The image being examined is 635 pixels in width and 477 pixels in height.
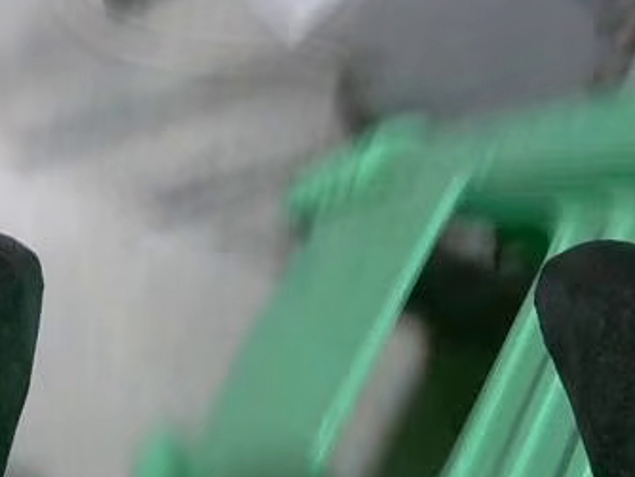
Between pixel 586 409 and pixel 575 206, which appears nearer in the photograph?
pixel 586 409

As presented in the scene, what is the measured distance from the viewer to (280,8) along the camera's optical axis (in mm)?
691

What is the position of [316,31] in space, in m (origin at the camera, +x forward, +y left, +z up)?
(0.702, 0.002, 0.190)

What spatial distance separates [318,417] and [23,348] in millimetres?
344

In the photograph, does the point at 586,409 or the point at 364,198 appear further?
the point at 364,198

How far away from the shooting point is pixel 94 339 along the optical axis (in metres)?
0.608

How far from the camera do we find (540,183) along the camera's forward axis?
39.6 cm

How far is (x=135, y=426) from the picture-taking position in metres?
0.612

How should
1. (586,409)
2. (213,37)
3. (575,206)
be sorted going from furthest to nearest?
1. (213,37)
2. (575,206)
3. (586,409)

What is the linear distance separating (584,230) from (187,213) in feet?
1.162

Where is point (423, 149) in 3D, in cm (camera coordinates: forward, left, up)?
(49.2, -6.5, 5.7)

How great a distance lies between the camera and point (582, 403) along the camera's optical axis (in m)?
0.098

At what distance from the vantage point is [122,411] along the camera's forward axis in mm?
610

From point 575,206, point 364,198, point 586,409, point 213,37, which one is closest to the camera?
point 586,409

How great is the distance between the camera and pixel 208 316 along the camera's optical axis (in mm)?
642

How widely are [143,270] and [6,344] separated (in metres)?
0.552

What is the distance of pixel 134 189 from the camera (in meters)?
0.633

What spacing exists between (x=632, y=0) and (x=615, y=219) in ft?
1.282

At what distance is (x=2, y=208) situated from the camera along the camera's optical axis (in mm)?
595

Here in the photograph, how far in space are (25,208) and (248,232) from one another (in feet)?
0.613

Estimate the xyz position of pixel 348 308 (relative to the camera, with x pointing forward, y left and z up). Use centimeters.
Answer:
(46.2, -1.7, -4.1)
